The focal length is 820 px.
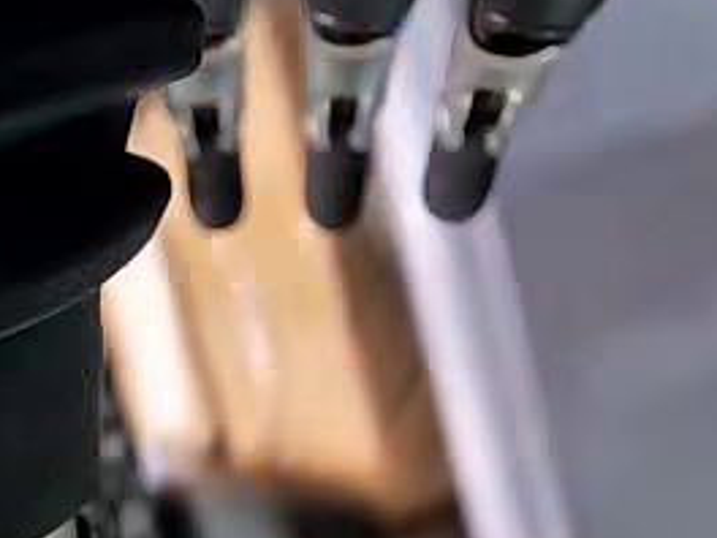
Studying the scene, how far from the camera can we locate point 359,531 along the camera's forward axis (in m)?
0.338

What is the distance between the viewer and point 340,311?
0.339 meters

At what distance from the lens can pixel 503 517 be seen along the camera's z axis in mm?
300

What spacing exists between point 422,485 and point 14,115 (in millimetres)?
310

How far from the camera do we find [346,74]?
151 millimetres

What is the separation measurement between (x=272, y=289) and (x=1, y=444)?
0.305 m

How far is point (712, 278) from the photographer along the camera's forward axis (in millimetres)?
448

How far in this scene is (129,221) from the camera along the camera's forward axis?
65 millimetres

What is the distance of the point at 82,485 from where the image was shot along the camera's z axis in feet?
0.235

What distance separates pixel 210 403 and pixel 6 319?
40.5 cm

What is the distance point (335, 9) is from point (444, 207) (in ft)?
0.243

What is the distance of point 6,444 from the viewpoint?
61 millimetres

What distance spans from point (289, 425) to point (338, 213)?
0.197 metres

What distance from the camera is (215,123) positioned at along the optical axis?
13.6 centimetres

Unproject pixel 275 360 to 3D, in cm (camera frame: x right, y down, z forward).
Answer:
(-3.8, 4.2, 37.1)

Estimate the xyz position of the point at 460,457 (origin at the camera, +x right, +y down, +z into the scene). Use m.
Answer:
(0.038, 0.071, 0.307)

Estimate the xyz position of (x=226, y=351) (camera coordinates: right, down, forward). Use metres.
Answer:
(-0.068, 0.043, 0.416)

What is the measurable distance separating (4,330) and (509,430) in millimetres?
277
